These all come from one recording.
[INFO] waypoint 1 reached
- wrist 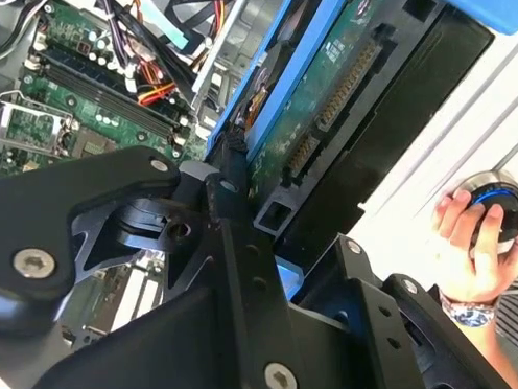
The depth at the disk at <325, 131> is 4.4 inches.
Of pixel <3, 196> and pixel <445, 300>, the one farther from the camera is pixel <445, 300>.
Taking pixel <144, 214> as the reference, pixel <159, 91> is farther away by 8.9 inches.
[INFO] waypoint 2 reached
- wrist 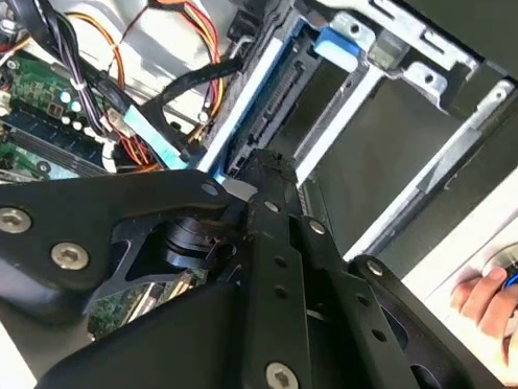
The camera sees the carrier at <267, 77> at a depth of 7.0 inches.
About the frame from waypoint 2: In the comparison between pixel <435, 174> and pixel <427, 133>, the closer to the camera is pixel <435, 174>.
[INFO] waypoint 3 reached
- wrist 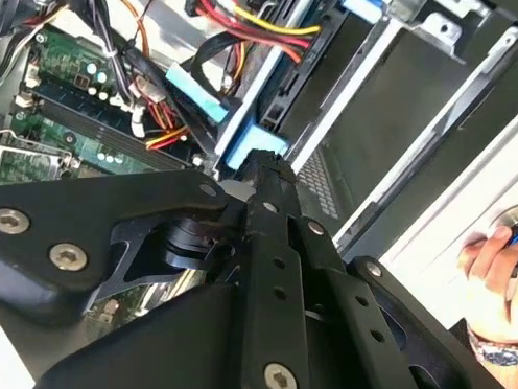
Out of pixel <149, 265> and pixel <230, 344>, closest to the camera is pixel <230, 344>.
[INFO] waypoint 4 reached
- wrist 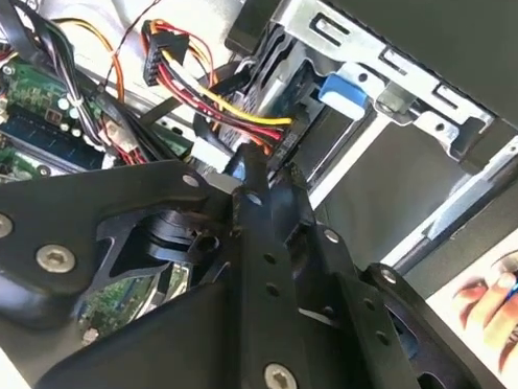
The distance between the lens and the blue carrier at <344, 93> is 5.7 inches.
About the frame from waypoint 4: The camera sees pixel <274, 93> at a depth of 6.3 inches.
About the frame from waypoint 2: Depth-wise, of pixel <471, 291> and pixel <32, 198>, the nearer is pixel <32, 198>.
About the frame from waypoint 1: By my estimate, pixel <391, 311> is 3.7 inches from the camera.
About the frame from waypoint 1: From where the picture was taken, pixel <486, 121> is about 17.2 inches away.
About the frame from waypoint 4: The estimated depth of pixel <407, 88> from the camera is 5.3 inches.
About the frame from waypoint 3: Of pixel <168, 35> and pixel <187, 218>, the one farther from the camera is pixel <168, 35>.
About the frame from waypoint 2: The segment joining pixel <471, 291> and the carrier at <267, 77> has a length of 13.6 inches.
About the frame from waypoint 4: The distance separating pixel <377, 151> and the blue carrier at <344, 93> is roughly 5.3 inches.
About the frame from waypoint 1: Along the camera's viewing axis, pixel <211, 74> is 10.6 inches out.
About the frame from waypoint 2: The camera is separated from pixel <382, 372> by 2.9 inches.
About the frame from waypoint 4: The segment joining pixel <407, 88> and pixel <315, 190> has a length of 2.2 inches.
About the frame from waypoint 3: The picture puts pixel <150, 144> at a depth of 11.4 inches.
